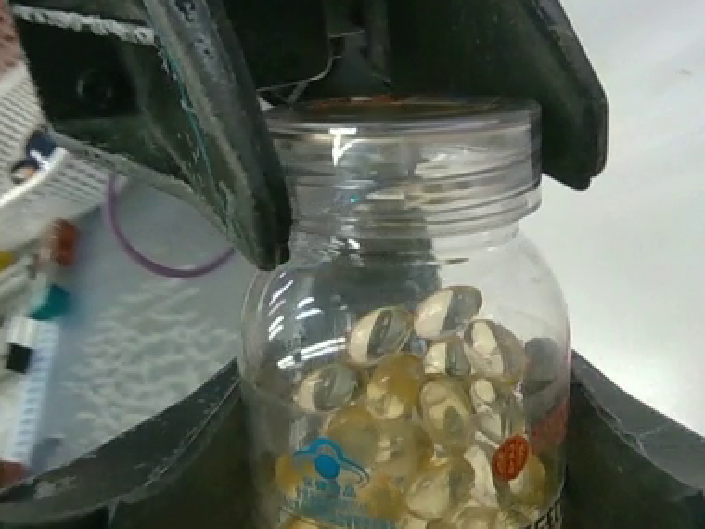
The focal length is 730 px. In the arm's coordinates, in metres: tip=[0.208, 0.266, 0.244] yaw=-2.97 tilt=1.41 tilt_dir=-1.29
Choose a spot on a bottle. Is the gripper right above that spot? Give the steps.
Bottle: at (405, 359)
Spot straight below the gripper: (410, 349)
Offset right in the image ≈ 0.031 m
Offset up in the image ≈ -0.023 m
Image right, in the arm's axes = (cos(yaw), sin(yaw)) = (cos(-2.97), sin(-2.97)) = (-0.985, -0.171)
Image up, in the arm's axes = (-sin(yaw), cos(yaw)) = (0.171, -0.985)
Move = offset right × image right + offset up × image up = 0.031 × (-0.985, -0.171) + (-0.023) × (0.171, -0.985) = (-0.034, 0.017) m
Target = tip + move = (0.208, 0.266) + (-0.034, 0.017) = (0.174, 0.283) m
Distance to move = √((-0.034)² + 0.017²) = 0.038 m
Lined up (within 0.02 m)? 0.038 ≥ 0.02, so no
